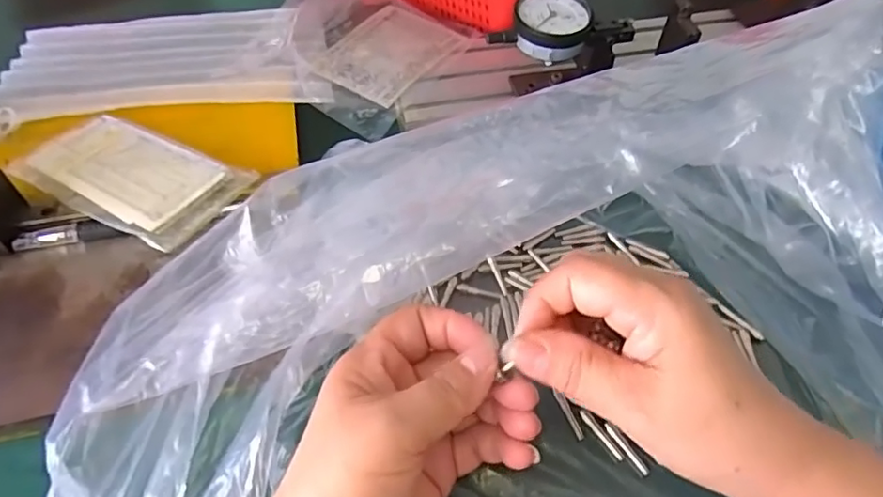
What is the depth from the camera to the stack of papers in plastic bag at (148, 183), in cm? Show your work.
Edges: (6, 169), (260, 177)
True size parallel to the image plane ≈ 16.4 cm
Size in pixels = √((260 - 6)² + (177 - 169)²) = 254 px
Focal length ≈ 580 px
Depth = focal length × true size / size in pixels = 580 × 16.4 / 254 = 37.4 cm
